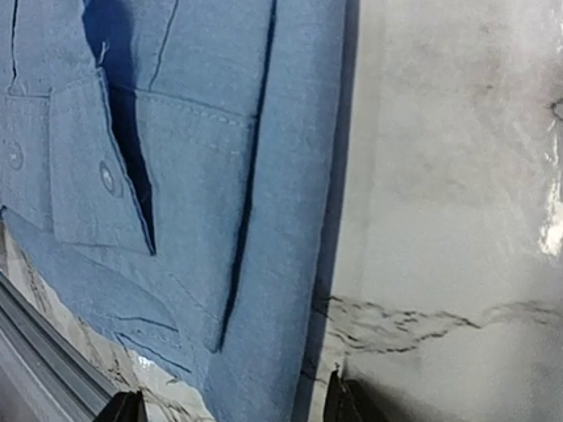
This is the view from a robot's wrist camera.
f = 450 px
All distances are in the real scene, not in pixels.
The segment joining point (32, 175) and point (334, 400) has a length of 16.4cm.
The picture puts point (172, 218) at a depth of 11.8cm.
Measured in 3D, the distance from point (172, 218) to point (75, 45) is 7.7cm.
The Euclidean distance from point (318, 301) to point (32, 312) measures 22.2cm.
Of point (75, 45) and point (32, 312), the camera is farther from point (32, 312).
